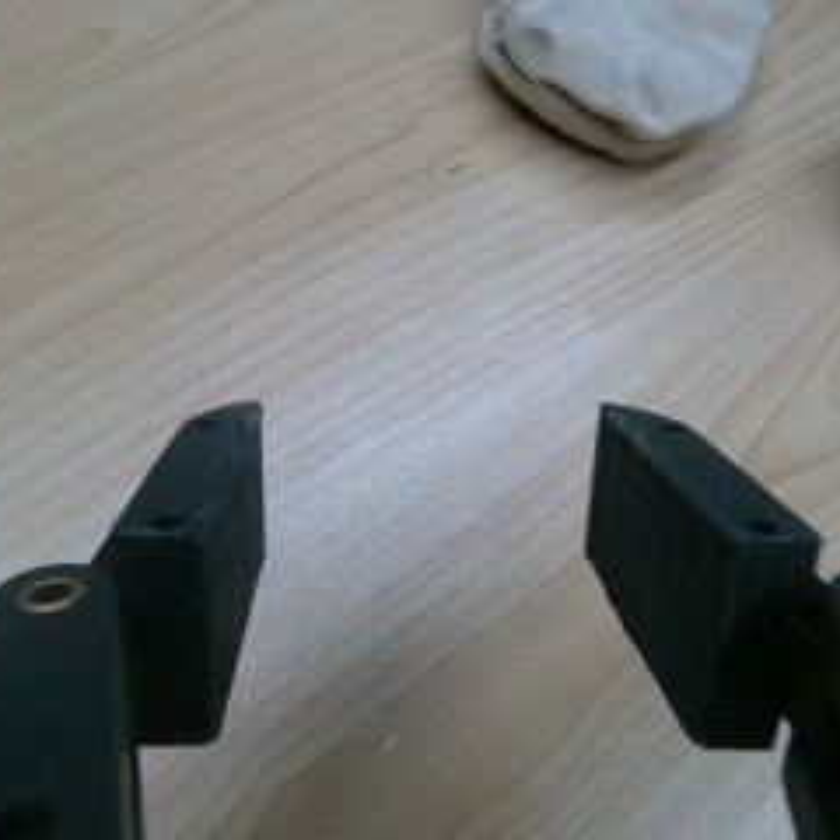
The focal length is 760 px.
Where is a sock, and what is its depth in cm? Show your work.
Position in the image: (628, 68)
Edge pixels: (498, 80), (750, 80)
Size in pixels = 750 − 498 = 252 px
Physical size ≈ 6.8 cm
Depth = focal length × physical size ÷ size in pixels = 760 × 6.8 ÷ 252 = 20.5 cm
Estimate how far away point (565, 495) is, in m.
0.154
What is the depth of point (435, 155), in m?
0.209
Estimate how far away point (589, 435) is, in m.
0.161
